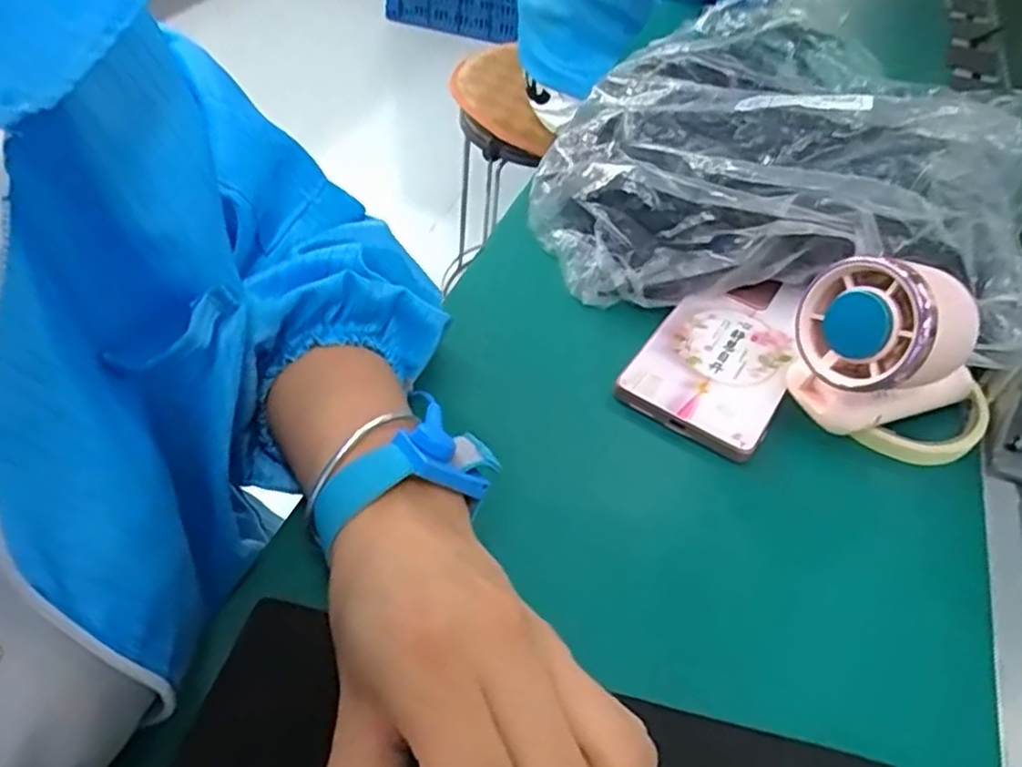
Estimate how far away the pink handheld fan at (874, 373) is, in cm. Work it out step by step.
Edges: (892, 258), (893, 459)
Physical span ≈ 9.5 cm
Apparent span = √((893 − 892)² + (459 − 258)²) = 201 px
Focal length ≈ 710 px
Distance = focal length × physical span / apparent span = 710 × 9.5 / 201 = 33.6 cm
